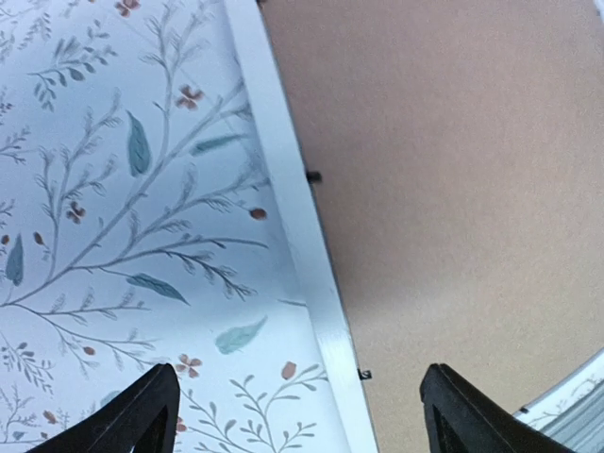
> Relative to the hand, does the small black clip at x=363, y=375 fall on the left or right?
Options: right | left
right
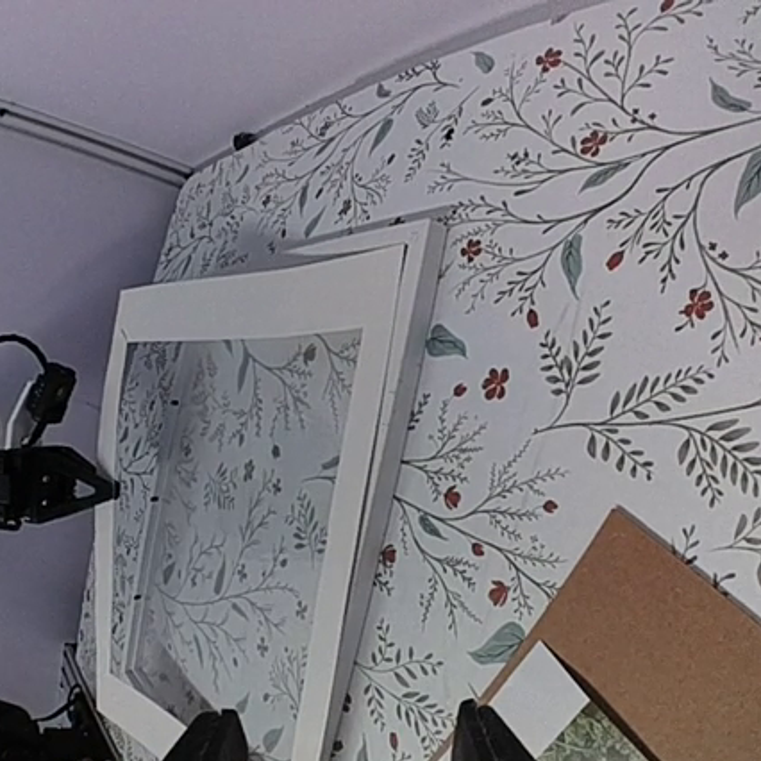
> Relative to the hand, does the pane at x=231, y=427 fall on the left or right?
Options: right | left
left
